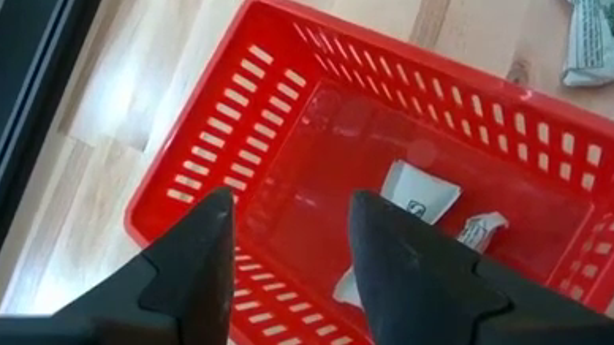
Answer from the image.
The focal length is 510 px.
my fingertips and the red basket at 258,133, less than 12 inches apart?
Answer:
Yes
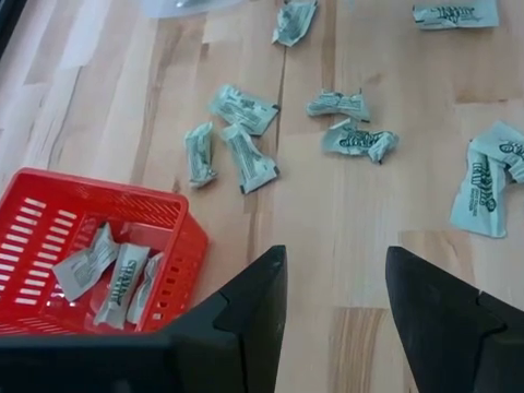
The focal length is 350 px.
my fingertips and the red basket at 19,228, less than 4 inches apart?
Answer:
No
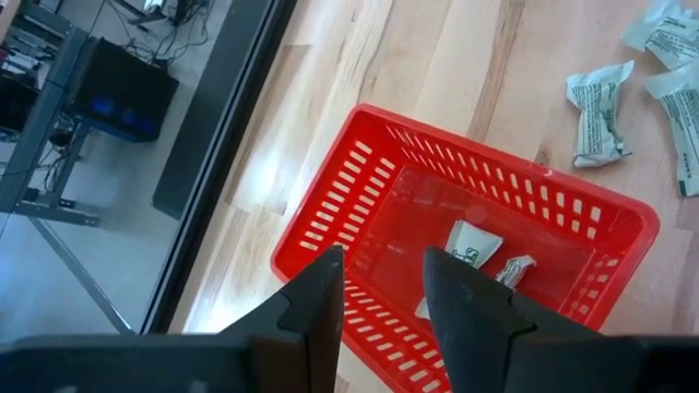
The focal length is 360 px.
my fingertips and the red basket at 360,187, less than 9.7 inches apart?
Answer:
Yes
